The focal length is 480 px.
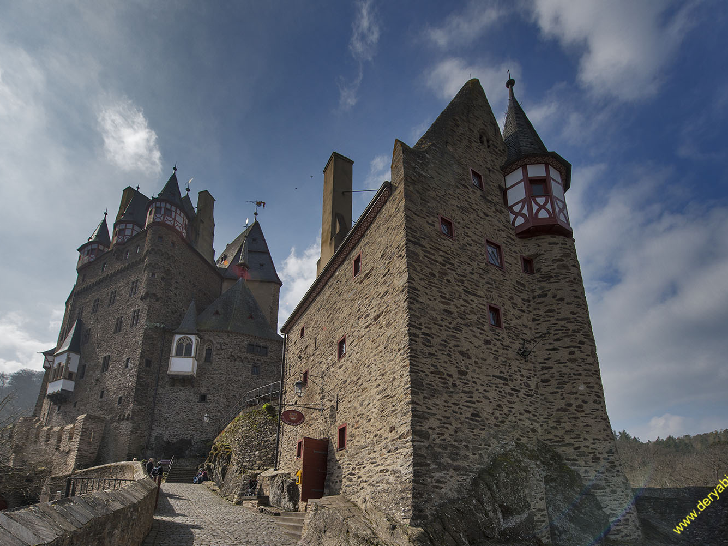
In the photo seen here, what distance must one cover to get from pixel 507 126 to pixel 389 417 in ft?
43.7

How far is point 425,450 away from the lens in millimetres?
10105

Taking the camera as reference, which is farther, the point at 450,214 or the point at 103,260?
the point at 103,260

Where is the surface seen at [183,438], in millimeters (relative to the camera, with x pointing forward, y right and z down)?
(31096, -11688, 10735)

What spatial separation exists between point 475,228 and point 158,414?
86.3ft

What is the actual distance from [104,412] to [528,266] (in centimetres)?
3043

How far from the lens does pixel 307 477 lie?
1378 centimetres

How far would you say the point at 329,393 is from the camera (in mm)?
15450

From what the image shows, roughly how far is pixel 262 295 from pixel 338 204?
78.8 ft

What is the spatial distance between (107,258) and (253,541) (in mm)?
36180

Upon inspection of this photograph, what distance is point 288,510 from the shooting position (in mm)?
14135

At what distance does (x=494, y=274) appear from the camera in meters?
14.0

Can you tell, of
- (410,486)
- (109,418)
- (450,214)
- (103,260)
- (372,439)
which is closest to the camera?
(410,486)

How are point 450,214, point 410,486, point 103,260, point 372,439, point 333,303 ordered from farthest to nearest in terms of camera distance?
point 103,260, point 333,303, point 450,214, point 372,439, point 410,486

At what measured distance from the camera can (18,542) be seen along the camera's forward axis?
3232 millimetres

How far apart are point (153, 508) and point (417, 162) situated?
37.2 feet

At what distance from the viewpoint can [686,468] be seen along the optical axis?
137 ft

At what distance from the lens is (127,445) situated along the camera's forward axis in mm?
30015

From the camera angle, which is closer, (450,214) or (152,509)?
(152,509)

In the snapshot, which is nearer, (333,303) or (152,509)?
(152,509)

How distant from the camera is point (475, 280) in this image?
44.0 ft

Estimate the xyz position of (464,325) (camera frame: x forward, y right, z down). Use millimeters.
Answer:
(12372, 2608, 1351)

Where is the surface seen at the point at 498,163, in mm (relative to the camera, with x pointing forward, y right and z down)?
(16887, 4734, -3849)
